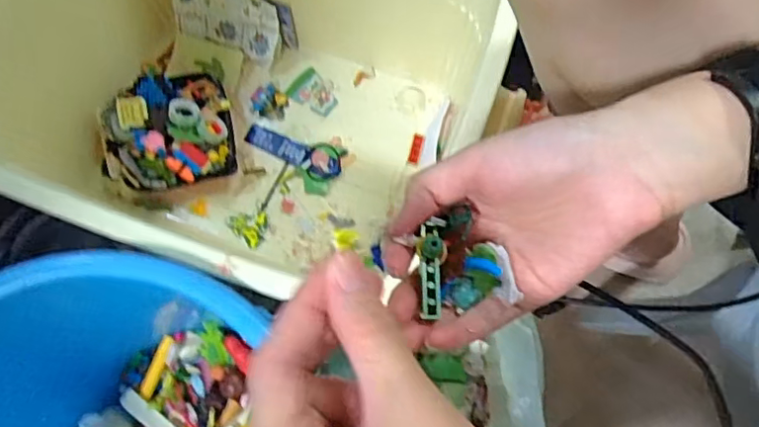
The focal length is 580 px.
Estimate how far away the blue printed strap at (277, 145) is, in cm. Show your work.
Edges: (247, 132), (307, 158)
Actual span ~ 8.6 cm
Span in the image = sqrt((307 - 247)**2 + (158 - 132)**2) = 65 px
Distance = focal length * actual span / span in the image = 580 * 8.6 / 65 = 76.7 cm
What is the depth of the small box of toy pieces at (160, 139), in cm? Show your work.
Edges: (100, 133), (234, 133)
Actual span ~ 16.8 cm
Span in the image = 234 - 100 = 134 px
Distance = focal length * actual span / span in the image = 580 * 16.8 / 134 = 72.7 cm
